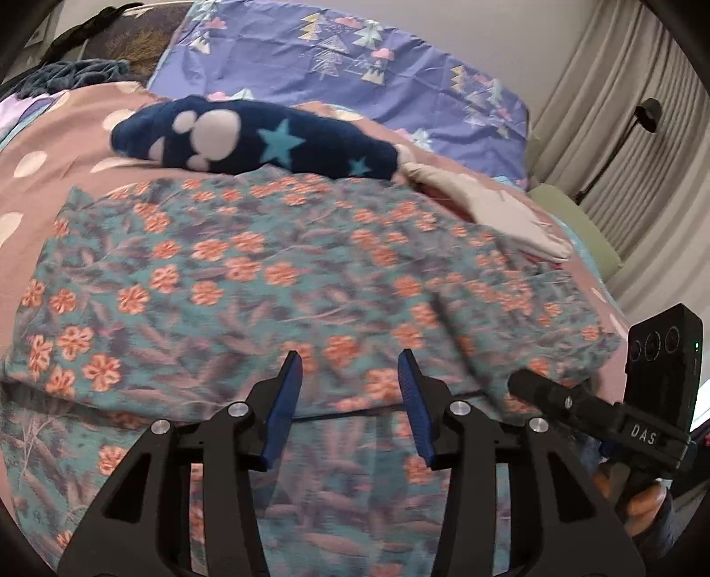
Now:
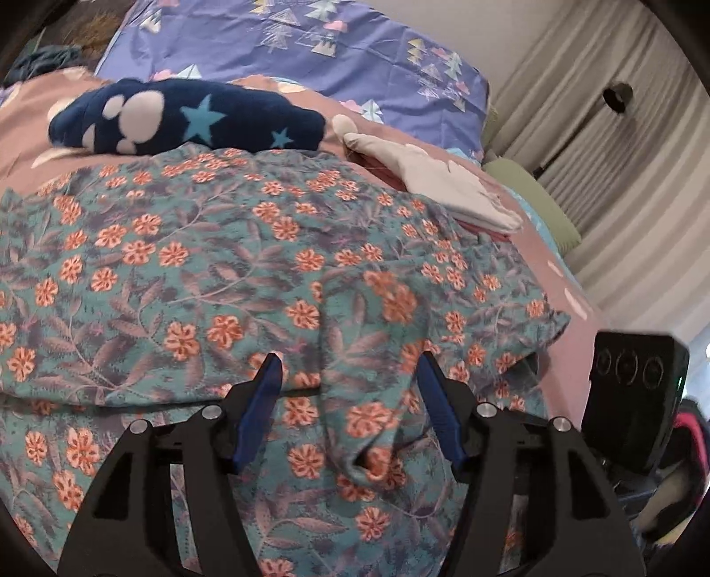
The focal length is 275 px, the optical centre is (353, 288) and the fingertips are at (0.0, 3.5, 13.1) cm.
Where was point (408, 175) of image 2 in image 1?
[474, 206]
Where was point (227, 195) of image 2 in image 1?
[323, 219]
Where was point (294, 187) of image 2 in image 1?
[381, 216]
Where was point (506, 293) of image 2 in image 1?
[566, 318]
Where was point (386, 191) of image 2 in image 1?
[458, 222]
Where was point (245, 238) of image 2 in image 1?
[351, 262]
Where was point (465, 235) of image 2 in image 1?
[526, 264]
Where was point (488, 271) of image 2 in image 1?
[550, 299]
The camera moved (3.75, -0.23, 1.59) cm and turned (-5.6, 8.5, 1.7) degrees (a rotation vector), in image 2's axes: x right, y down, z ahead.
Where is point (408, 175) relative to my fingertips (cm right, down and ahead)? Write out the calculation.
Same point in image 1: (474, 206)
Lens distortion: too large to triangulate
Depth ~ 30.0 cm
Right of the camera ~ 6.5 cm
Down from the camera ~ -13.3 cm
From the fingertips = (right, down, depth) - fingertips = (6.5, -13.3, 30.0) - (0.0, 3.5, 13.1) = (6.5, -16.8, 16.9) cm
Between the fingers? no
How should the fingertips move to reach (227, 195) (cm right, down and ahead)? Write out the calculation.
Same point in image 1: (323, 219)
Lens distortion: too large to triangulate
Depth ~ 17.7 cm
Right of the camera ~ -9.2 cm
Down from the camera ~ -6.8 cm
From the fingertips = (right, down, depth) - fingertips = (-9.2, -6.8, 17.7) - (0.0, 3.5, 13.1) = (-9.2, -10.3, 4.6) cm
Between the fingers? no
